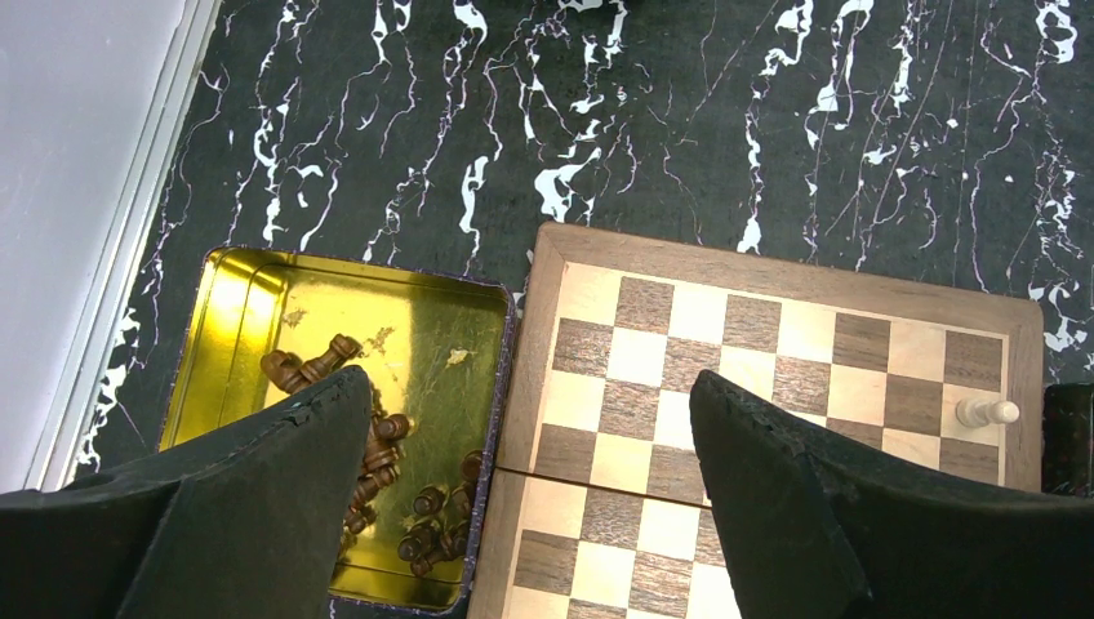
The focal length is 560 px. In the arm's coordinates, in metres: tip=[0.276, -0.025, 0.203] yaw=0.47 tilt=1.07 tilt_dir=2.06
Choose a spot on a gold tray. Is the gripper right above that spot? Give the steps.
Gold tray: pixel (283, 299)
Spot straight below the gripper: (539, 402)
Offset right in the image: about -0.162 m
Offset up in the image: about 0.065 m
Image right, in the arm's axes = (cos(yaw), sin(yaw)) = (cos(0.47), sin(0.47)) = (0.892, 0.453)
Image up, in the arm's axes = (-sin(yaw), cos(yaw)) = (-0.453, 0.892)
Move = offset right * image right + offset up * image up = -0.162 * (0.892, 0.453) + 0.065 * (-0.453, 0.892) = (-0.174, -0.015) m
New position = tip + move = (0.276, -0.025) + (-0.174, -0.015) = (0.102, -0.040) m
Length of the move = sqrt((-0.174)^2 + (-0.015)^2) = 0.175 m
Lined up (within 0.02 m)? 0.175 >= 0.02, so no
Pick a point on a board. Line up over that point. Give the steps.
Board: pixel (863, 348)
Spot straight below the gripper: (539, 402)
Offset right in the image: about 0.180 m
Offset up in the image: about 0.031 m
Image right, in the arm's axes = (cos(yaw), sin(yaw)) = (cos(0.47), sin(0.47)) = (0.892, 0.453)
Image up, in the arm's axes = (-sin(yaw), cos(yaw)) = (-0.453, 0.892)
Move = offset right * image right + offset up * image up = 0.180 * (0.892, 0.453) + 0.031 * (-0.453, 0.892) = (0.147, 0.109) m
New position = tip + move = (0.276, -0.025) + (0.147, 0.109) = (0.423, 0.084) m
Length of the move = sqrt(0.147^2 + 0.109^2) = 0.183 m
Lined up already (within 0.02 m)? 0.183 >= 0.02, so no
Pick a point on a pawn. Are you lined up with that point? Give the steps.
Pawn: pixel (982, 412)
Spot straight below the gripper: (539, 402)
Offset right in the image: about 0.236 m
Offset up in the image: about -0.004 m
Image right, in the arm's axes = (cos(yaw), sin(yaw)) = (cos(0.47), sin(0.47)) = (0.892, 0.453)
Image up, in the arm's axes = (-sin(yaw), cos(yaw)) = (-0.453, 0.892)
Move = offset right * image right + offset up * image up = 0.236 * (0.892, 0.453) + (-0.004) * (-0.453, 0.892) = (0.212, 0.103) m
New position = tip + move = (0.276, -0.025) + (0.212, 0.103) = (0.488, 0.078) m
Length of the move = sqrt(0.212^2 + 0.103^2) = 0.236 m
Lined up (within 0.02 m)? 0.236 >= 0.02, so no
